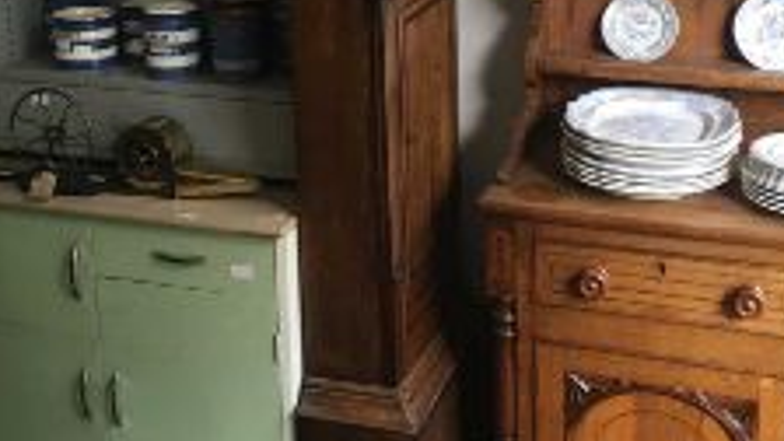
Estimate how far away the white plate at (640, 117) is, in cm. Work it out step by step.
Edge pixels: (562, 116), (740, 116)
True size ≈ 34.1 cm
Apparent size = 740 - 562 = 178 px
Focal length ≈ 1250 px
Distance = focal length × true size / apparent size = 1250 × 34.1 / 178 = 239.5 cm
